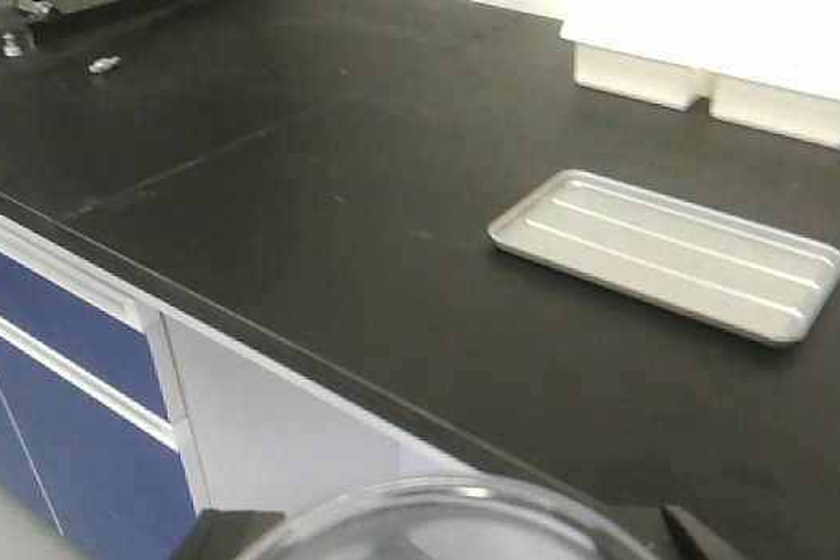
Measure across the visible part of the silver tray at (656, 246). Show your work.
Actual span ≈ 24.2 cm
Edges: (521, 202), (822, 302)
Span in pixels = √((822 - 521)² + (302 - 202)²) = 317 px
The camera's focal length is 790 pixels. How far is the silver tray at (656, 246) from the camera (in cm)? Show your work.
Distance = focal length × actual span / span in pixels = 790 × 24.2 / 317 = 60.3 cm
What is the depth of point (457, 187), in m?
0.708
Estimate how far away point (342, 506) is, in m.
0.104
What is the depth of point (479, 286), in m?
0.582
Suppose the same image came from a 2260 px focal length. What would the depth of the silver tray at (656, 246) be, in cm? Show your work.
Distance = focal length × actual span / span in pixels = 2260 × 24.2 / 317 = 172.5 cm
